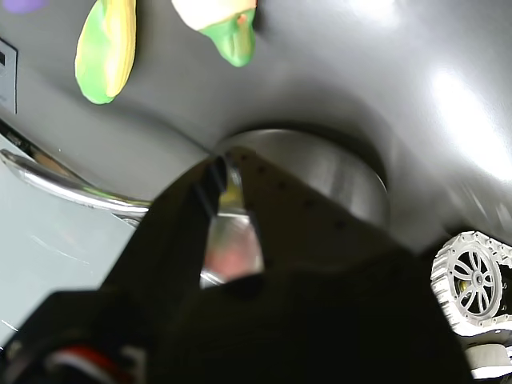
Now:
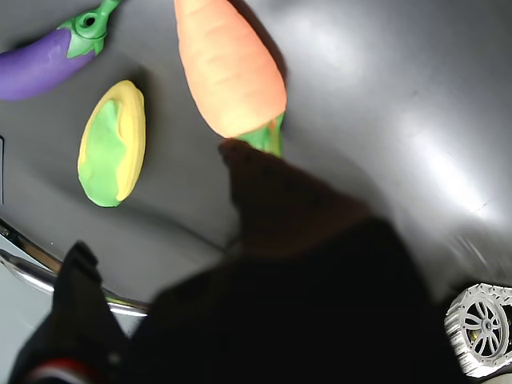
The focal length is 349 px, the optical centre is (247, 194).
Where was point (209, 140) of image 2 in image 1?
[194, 39]
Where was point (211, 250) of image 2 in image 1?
[198, 151]
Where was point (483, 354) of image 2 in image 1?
[470, 309]
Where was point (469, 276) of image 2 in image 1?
[464, 220]
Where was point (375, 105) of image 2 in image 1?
[352, 9]
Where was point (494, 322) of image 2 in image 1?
[487, 279]
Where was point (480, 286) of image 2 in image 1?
[475, 234]
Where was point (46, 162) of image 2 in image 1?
[53, 68]
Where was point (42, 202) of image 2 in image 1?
[49, 107]
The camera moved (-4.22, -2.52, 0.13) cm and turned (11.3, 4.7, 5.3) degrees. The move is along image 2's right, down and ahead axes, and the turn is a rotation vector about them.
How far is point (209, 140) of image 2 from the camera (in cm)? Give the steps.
In image 1: (194, 39)
Lens distortion: too large to triangulate
Depth by eye ≈ 25.7 cm
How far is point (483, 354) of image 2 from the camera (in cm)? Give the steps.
In image 1: (470, 309)
Lens distortion: too large to triangulate
Depth by eye ≈ 26.4 cm
